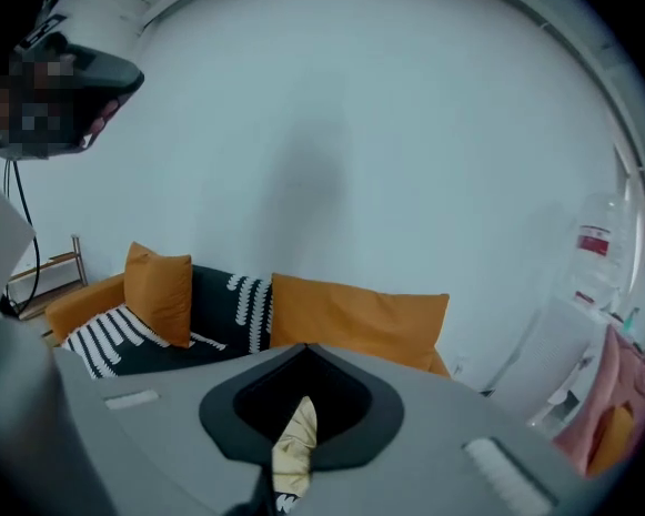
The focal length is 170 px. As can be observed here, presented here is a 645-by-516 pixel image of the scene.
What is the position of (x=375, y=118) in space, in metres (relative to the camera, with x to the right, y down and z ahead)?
(0.177, -0.453, 0.447)

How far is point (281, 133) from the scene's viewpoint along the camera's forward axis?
0.502 metres

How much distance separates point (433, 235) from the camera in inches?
20.31

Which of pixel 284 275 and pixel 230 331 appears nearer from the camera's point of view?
pixel 284 275

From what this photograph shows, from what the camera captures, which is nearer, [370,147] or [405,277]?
[370,147]

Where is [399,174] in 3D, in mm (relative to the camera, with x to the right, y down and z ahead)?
(246, -266, 486)

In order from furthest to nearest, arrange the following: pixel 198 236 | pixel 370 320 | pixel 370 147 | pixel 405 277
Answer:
pixel 198 236 → pixel 405 277 → pixel 370 147 → pixel 370 320

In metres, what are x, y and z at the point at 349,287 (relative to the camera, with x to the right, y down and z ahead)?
(0.074, 0.082, 0.455)

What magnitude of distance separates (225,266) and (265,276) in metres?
0.197

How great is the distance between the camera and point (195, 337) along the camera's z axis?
58.5 cm

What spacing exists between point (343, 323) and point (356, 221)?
1.055ft

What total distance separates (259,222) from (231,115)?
0.466 meters

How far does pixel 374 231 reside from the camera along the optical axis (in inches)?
21.32

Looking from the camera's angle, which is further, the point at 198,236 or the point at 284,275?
the point at 198,236

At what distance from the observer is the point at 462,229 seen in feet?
1.621

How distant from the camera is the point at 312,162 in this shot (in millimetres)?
515

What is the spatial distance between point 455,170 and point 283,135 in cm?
59.4

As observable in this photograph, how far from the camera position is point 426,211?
501 mm

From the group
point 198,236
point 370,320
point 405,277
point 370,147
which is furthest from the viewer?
point 198,236

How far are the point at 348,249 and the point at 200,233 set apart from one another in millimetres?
642

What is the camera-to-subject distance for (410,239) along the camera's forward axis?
531 millimetres

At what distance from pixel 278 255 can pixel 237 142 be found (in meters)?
0.474

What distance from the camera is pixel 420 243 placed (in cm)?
52.9
